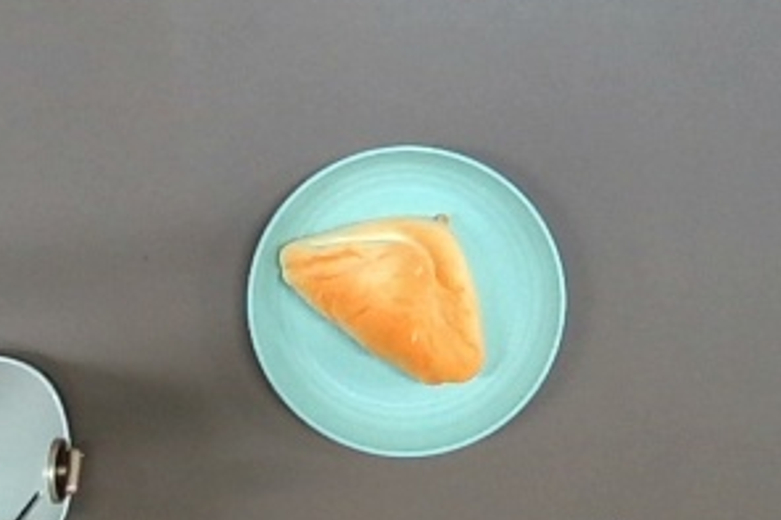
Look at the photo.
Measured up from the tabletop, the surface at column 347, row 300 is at 4.1 cm.
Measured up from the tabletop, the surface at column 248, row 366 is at 0.0 cm.
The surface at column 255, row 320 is 2.2 cm above the tabletop.
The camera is 65.0 cm above the tabletop.
